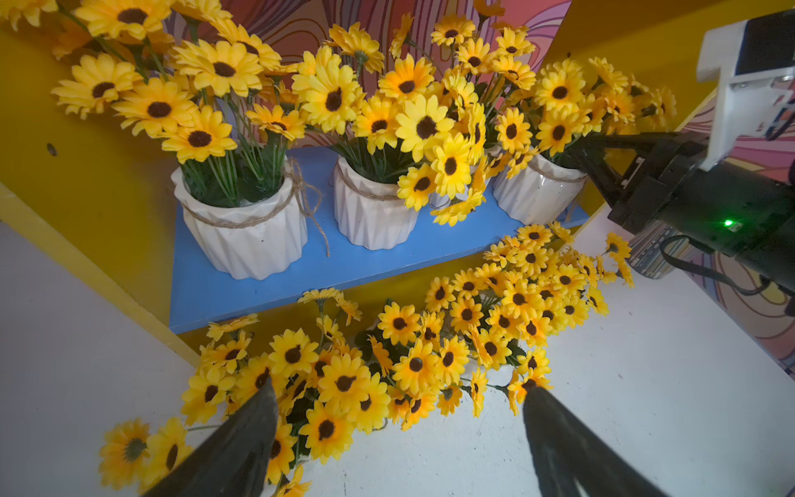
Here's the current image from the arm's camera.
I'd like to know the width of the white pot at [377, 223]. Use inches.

3.3

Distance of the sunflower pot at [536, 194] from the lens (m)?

0.323

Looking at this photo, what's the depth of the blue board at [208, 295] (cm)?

23.5

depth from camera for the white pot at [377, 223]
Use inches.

10.2

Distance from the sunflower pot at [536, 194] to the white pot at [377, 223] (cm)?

19.5

